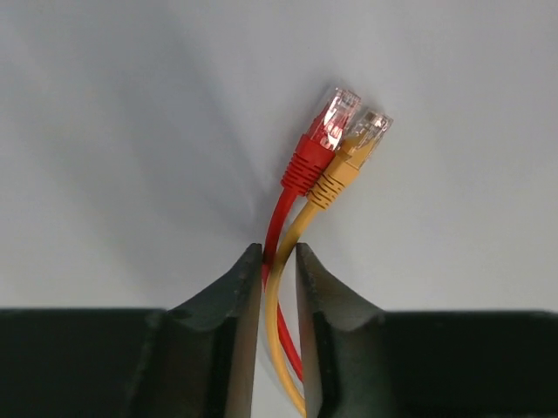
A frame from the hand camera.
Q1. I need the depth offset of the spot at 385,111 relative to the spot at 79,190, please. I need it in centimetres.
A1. -2.5 cm

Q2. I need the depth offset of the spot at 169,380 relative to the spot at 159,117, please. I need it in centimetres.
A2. -10.4 cm

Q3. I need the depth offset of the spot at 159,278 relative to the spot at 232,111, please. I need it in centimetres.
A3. 3.4 cm

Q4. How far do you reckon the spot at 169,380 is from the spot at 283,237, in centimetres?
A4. 11.7 cm

